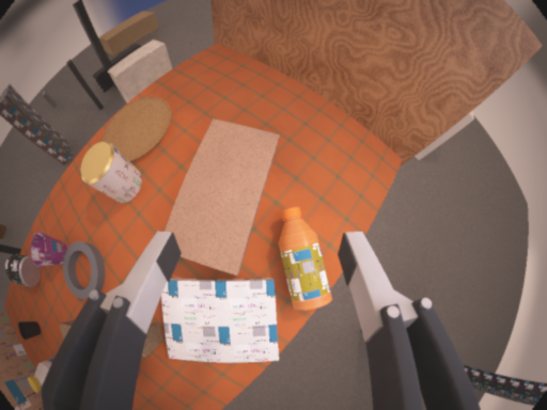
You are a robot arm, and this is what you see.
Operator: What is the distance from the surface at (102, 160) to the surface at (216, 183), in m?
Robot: 0.188
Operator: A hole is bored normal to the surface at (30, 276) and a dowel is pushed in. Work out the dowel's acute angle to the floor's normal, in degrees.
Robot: 90
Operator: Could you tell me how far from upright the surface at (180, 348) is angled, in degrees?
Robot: 90
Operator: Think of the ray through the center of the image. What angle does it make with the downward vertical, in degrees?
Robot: 17
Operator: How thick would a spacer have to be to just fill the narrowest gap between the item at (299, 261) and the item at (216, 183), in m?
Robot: 0.037
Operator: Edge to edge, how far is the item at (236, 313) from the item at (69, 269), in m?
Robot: 0.147
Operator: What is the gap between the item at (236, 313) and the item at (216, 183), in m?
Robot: 0.009
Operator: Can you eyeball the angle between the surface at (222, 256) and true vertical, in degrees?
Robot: 90
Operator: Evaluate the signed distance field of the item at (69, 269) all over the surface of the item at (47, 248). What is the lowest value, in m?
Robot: 0.012
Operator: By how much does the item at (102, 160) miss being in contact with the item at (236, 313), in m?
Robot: 0.163
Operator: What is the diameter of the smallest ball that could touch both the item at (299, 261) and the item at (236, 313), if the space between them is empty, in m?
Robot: 0.021
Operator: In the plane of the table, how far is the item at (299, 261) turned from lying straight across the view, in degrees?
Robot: 77
